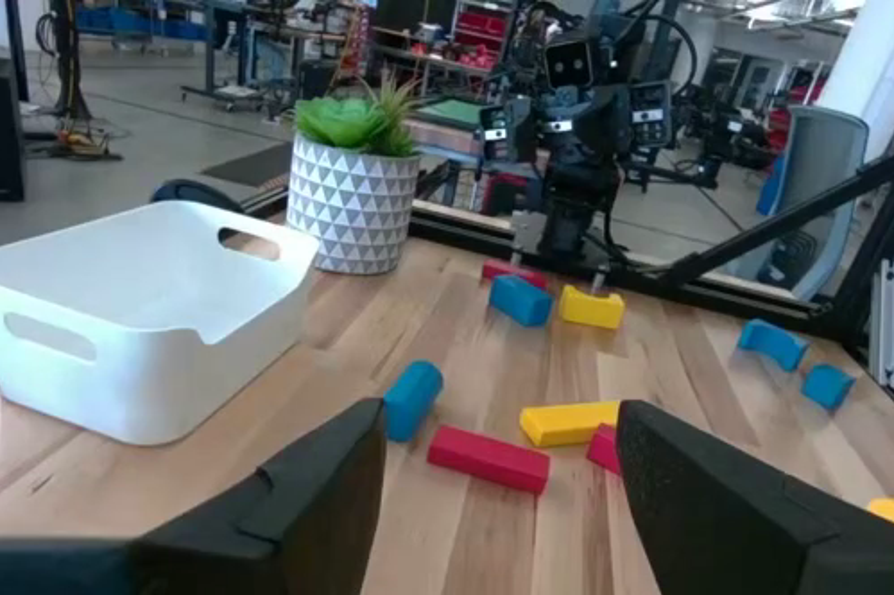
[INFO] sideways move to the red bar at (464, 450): 0.007 meters to the left.
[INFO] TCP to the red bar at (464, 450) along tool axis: 0.222 meters.
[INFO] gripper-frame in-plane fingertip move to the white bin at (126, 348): 0.182 meters to the left, 0.056 meters down.
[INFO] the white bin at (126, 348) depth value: 0.297 meters.
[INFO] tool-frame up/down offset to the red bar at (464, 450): 0.143 meters down.
